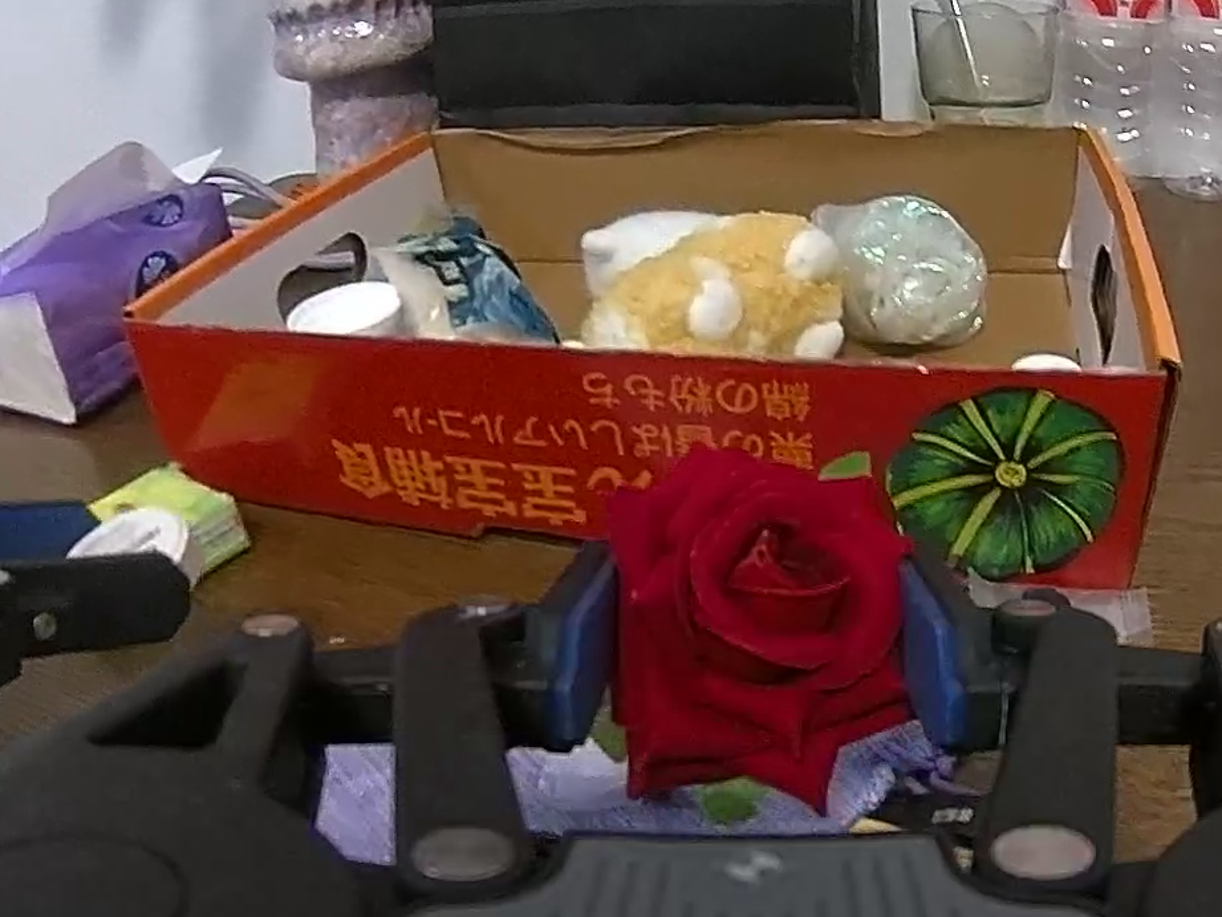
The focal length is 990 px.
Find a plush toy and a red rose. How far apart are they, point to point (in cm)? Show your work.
Plush toy: at (750, 280), depth ≈ 33.4 cm
Red rose: at (756, 575), depth ≈ 12.6 cm
Difference in the image plane ≈ 4.9 cm
Depth difference = 33.4 - 12.6 = 20.8 cm
Straight-line distance = sqrt(difference in the image plane^2 + depth difference^2) = sqrt(4.9^2 + 20.8^2) = 21.4 cm
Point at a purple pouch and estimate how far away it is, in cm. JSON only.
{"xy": [35, 316], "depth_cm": 34.2}
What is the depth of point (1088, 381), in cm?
22.0
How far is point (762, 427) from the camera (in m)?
0.244
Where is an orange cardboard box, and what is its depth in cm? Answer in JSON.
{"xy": [1030, 473], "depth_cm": 23.4}
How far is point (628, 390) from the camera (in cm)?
24.7
